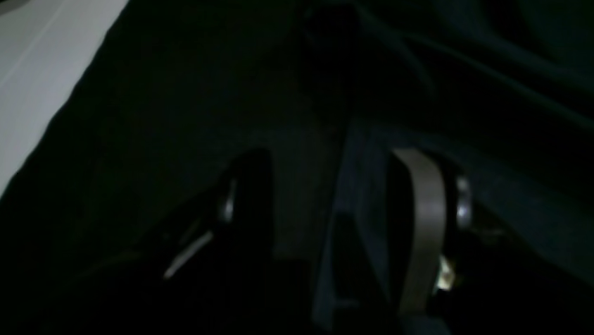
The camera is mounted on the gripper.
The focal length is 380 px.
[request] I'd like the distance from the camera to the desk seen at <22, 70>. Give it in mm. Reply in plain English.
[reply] 296 mm or so.
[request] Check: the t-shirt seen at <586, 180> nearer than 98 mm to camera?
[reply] No
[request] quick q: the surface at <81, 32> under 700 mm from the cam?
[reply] Yes
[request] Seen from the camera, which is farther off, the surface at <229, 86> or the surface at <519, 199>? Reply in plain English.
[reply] It would be the surface at <229, 86>.
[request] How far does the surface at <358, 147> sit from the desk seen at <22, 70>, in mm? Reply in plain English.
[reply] I get 248 mm.
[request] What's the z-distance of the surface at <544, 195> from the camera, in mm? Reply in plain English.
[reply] Close to 185 mm.
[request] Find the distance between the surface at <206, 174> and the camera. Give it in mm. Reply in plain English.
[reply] Its depth is about 205 mm.
